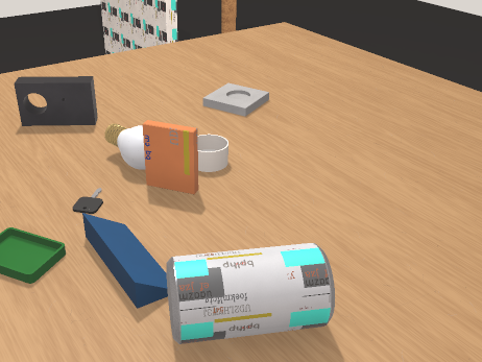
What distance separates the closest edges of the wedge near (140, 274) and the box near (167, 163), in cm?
Roughly 7.8cm
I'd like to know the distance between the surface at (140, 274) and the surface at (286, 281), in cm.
Roughly 13.3cm
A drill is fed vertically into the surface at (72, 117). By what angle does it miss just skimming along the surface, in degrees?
Roughly 0 degrees
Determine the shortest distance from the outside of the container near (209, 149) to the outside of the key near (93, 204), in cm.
Roughly 11.2cm
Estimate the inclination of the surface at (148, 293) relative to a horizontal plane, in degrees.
Roughly 90 degrees
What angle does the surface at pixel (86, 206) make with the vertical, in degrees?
Roughly 88 degrees
